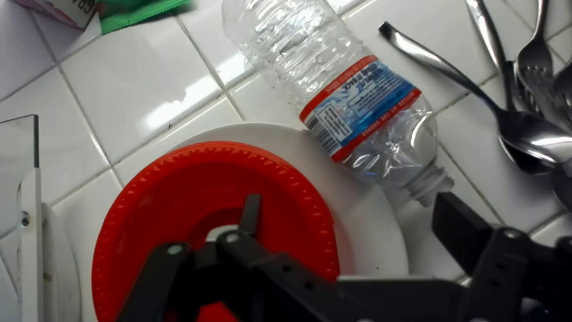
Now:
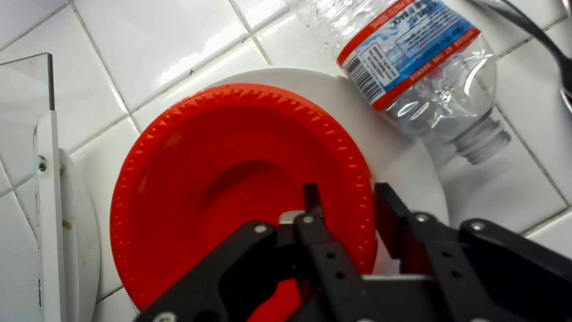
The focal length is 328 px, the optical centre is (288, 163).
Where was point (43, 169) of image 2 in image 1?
[25, 223]
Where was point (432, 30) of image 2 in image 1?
[378, 93]
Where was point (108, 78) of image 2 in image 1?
[91, 134]
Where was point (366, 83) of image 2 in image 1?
[324, 139]
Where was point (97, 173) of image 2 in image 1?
[79, 224]
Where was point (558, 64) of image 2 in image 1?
[494, 114]
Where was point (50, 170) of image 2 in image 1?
[33, 225]
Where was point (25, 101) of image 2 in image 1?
[10, 157]
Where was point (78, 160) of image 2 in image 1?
[60, 212]
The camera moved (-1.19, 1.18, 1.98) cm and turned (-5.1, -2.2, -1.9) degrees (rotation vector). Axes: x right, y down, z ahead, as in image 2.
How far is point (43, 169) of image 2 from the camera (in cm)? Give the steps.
Same point in image 1: (25, 223)
Lens distortion: small
Without the rotation = (25, 223) rotated by (5.1, 2.2, 1.9) degrees = (46, 184)
Shift in y = 184 - 169 = 15 px
Pixels from centre = 184 - 163 = 21 px
Depth = (focal length * move down - pixels from centre * move ahead) / shift = (328 * 1.18 - 21 * 1.98) / 15 = (387.04 - 41.58) / 15 = 345.46 / 15 = 23.0 cm
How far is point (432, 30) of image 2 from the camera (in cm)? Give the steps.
Same point in image 1: (378, 93)
Lens distortion: small
Without the rotation = (378, 93) rotated by (5.1, 2.2, 1.9) degrees = (397, 64)
Shift in x = 397 - 432 = -35 px
Pixels from centre = 397 - 288 = 109 px
Depth = (focal length * move right - pixels from centre * move ahead) / shift = (328 * (-1.19) - 109 * 1.98) / (-35) = (-390.32 - 215.82) / (-35) = -606.14 / (-35) = 17.3 cm
